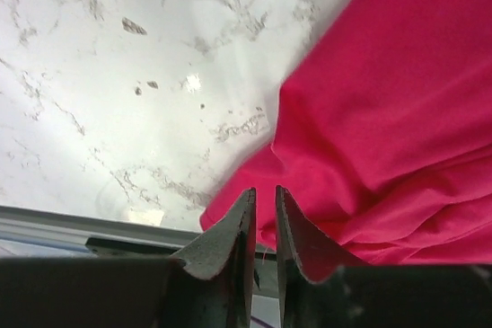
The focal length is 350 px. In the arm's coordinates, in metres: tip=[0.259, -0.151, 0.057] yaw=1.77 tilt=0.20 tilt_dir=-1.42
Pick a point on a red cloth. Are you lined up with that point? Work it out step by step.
Red cloth: pixel (409, 146)
Spot straight below the gripper: (278, 139)
Error right in the image ≈ 0.063 m
Error up in the image ≈ -0.001 m
Image right, in the arm's axes = (cos(yaw), sin(yaw)) = (cos(1.77), sin(1.77)) = (-0.198, 0.980)
Image up, in the arm's axes = (-sin(yaw), cos(yaw)) = (-0.980, -0.198)
Move = error right × image right + error up × image up = 0.063 × (-0.198, 0.980) + (-0.001) × (-0.980, -0.198) = (-0.011, 0.062) m
Goal = tip + move = (0.259, -0.151) + (-0.011, 0.062) = (0.248, -0.089) m
Length of the move = √((-0.011)² + 0.062²) = 0.063 m
Lined up (within 0.02 m)? 0.063 ≥ 0.02, so no
